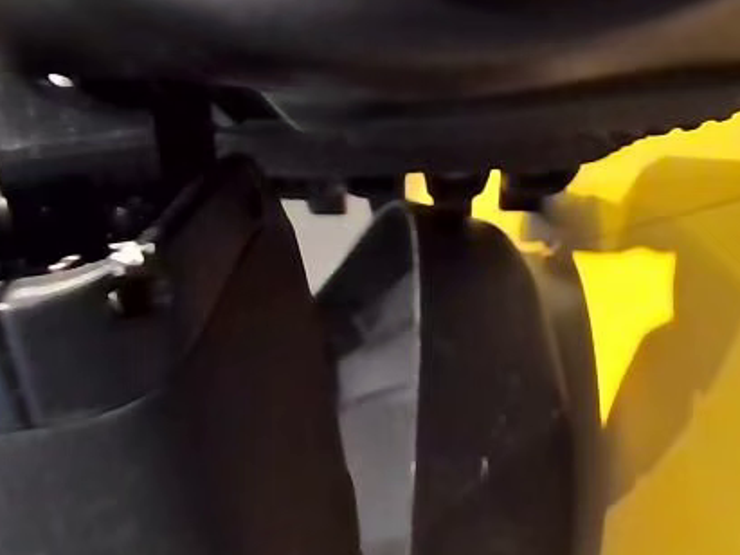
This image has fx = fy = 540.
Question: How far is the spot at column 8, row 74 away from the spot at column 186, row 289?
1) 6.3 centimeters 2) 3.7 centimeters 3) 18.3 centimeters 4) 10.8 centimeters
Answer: 2)

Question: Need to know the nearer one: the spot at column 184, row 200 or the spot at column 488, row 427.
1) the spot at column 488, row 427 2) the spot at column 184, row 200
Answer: 2)

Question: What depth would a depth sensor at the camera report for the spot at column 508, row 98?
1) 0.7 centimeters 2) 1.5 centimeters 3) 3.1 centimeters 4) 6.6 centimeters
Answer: 4)

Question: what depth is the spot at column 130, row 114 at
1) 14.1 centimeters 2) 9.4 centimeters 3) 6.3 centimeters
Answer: 3)

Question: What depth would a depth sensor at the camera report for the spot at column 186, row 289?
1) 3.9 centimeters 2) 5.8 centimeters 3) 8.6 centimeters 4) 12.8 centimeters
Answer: 2)

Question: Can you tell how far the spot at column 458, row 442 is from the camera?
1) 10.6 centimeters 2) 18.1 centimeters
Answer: 1)

